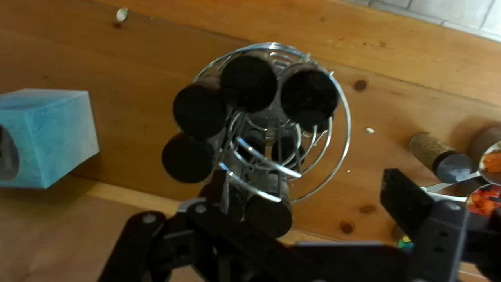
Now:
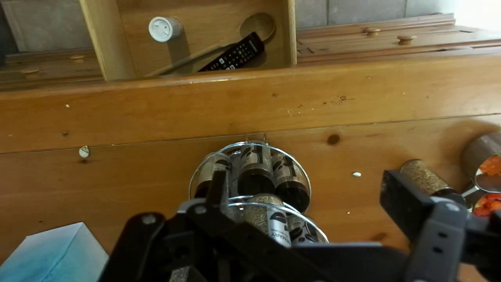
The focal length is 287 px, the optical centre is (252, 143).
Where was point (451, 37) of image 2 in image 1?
hidden
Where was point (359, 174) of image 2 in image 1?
[372, 131]
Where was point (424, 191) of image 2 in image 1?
[433, 152]
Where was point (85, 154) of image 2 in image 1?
[121, 18]
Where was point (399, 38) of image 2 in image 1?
hidden
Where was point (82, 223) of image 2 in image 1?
[86, 92]
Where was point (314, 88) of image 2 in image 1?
[360, 24]
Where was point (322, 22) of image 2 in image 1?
hidden
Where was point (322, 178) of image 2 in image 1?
[336, 124]
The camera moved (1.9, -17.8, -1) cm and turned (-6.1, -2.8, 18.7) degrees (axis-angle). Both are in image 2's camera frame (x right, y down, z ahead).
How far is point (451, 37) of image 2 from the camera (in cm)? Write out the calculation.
Same point in image 1: hidden, so can't triangulate
Estimated depth ≈ 74.0 cm
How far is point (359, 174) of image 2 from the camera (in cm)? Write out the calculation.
Same point in image 1: (372, 131)
Lens distortion: small
Corrected for the turn = (372, 131) rotated by (6.1, 2.8, -18.7) degrees = (375, 58)
Disparity in y = 58 − 174 = -116 px
Pixels from centre = 58 − 143 = -85 px
Depth = (focal length × move down − pixels from centre × move ahead) / disparity = (287 × (-17.8) − (-85) × (-1)) / (-116) = (-5108.6 − 85) / (-116) = -5193.6 / (-116) = 44.8 cm
